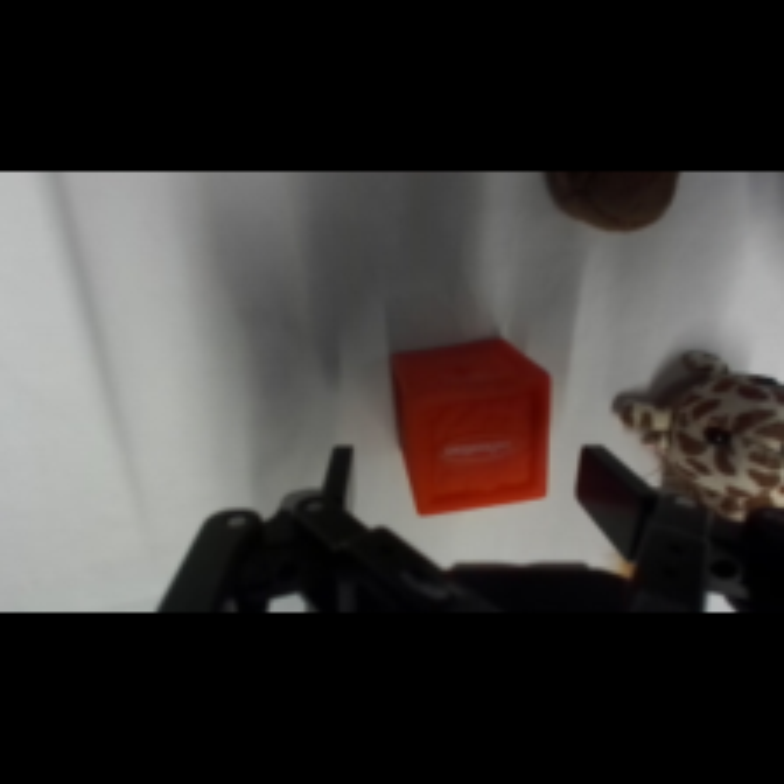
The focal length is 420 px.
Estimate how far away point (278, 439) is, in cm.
21.0
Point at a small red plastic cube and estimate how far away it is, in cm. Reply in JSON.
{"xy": [470, 425], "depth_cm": 15.8}
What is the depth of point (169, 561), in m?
0.232
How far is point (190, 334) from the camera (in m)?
0.189
